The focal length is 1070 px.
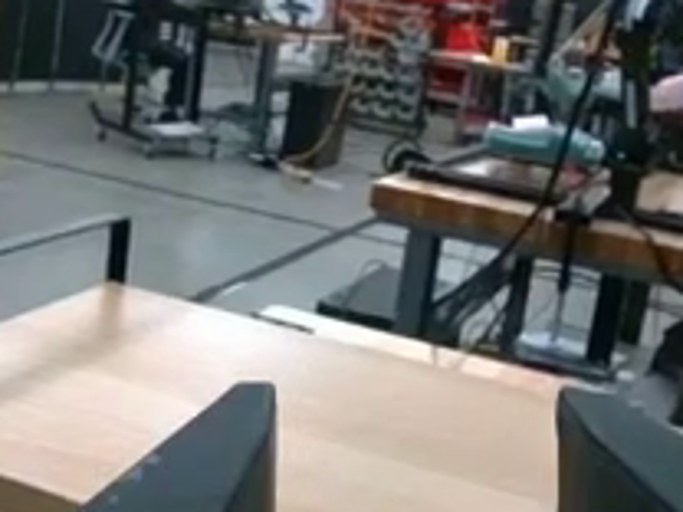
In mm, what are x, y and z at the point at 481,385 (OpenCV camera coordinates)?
(60, 56, 460)

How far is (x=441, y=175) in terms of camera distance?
7.036ft

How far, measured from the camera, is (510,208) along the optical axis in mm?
1950

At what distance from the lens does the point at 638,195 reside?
2.013 metres

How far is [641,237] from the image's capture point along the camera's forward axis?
182.7cm

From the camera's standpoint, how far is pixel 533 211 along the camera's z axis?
192.7 centimetres

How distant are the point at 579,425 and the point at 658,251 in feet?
5.865

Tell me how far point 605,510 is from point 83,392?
1.058 feet

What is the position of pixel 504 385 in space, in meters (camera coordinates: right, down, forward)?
(0.071, 0.056, 0.465)

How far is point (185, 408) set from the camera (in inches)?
15.12

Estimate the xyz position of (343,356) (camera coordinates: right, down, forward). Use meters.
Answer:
(0.001, 0.044, 0.471)

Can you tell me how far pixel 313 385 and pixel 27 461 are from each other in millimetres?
133

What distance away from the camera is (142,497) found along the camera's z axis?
78 millimetres

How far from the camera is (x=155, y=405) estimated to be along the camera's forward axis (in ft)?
1.260

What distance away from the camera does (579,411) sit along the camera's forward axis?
0.097 metres

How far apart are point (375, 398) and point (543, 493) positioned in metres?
0.088
